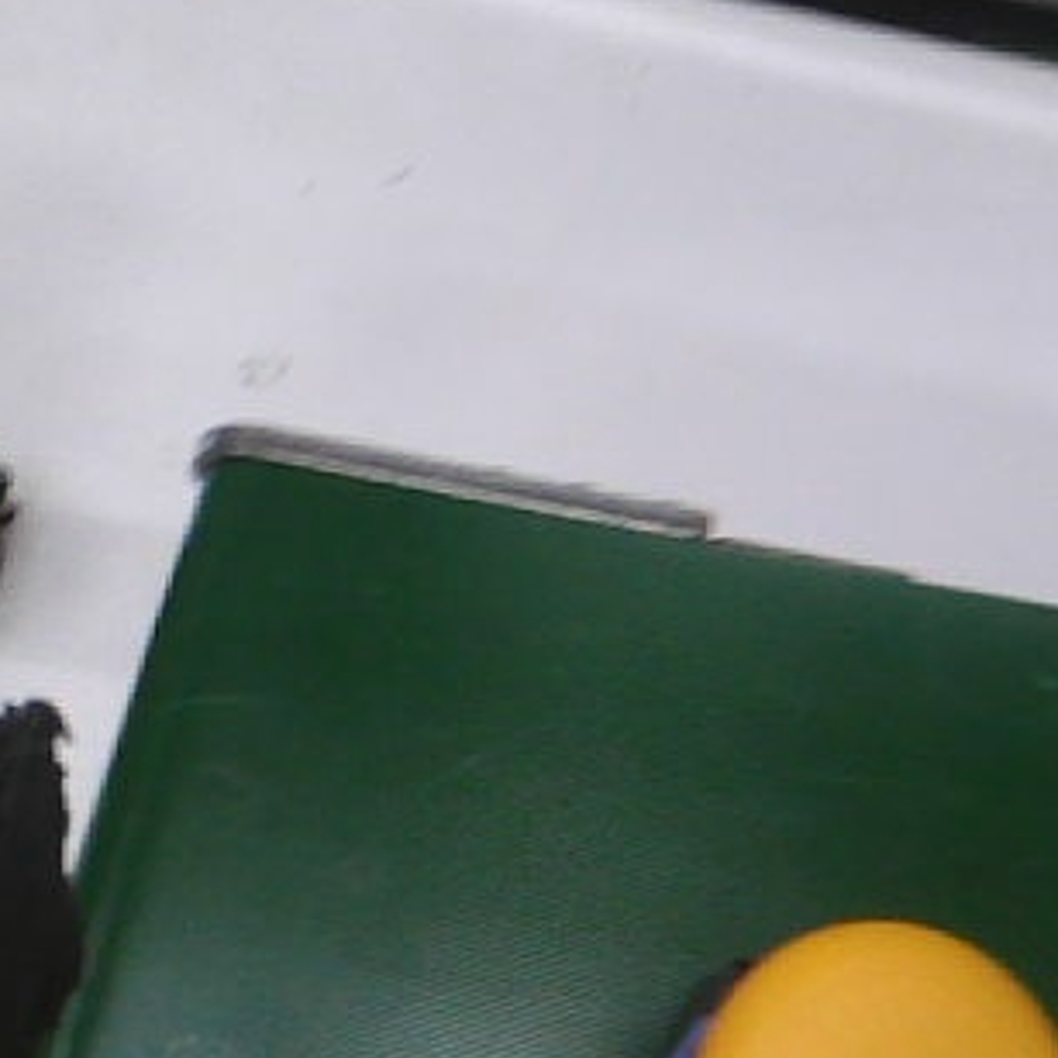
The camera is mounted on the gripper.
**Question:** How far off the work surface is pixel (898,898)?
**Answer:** Its height is 7.0 cm.

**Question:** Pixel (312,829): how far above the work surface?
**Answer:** It's 7.1 cm up.

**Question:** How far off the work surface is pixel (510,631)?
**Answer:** It's 7.1 cm up.

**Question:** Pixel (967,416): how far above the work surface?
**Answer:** Its height is 0.0 cm.

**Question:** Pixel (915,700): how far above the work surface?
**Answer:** Its height is 7.0 cm.

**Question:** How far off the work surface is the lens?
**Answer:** It's 30.5 cm up.

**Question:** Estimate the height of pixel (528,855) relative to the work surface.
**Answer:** It's 7.0 cm up.

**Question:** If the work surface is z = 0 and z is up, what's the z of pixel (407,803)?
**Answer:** It's 7.1 cm up.

